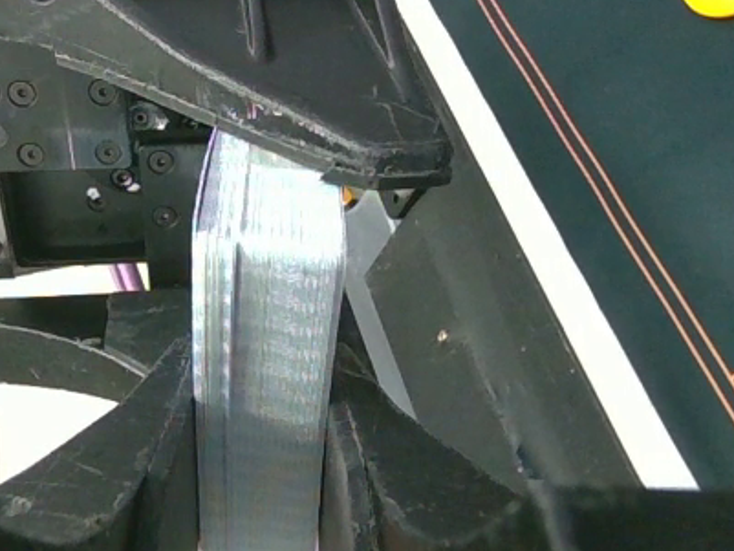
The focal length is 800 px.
Prompt: quick check: the point at 125,238 or the point at 319,290 closer to cam?
[1] the point at 319,290
[2] the point at 125,238
Response: 1

Prompt: If I'm looking through this camera, how far away is the point at 667,233?
[1] 69.4cm
[2] 139.0cm
[3] 34.7cm
[4] 17.3cm
Response: 3

Prompt: what depth is the point at 167,399 at
[1] 10.6cm
[2] 3.3cm
[3] 1.9cm
[4] 5.9cm
Response: 1

Prompt: For this photo, is the point at 70,187 or the point at 302,434 closer to the camera?
[1] the point at 70,187
[2] the point at 302,434
Response: 2

Prompt: Give me the depth of the point at 74,486.
[1] 5.2cm
[2] 11.0cm
[3] 7.5cm
[4] 3.5cm
Response: 3

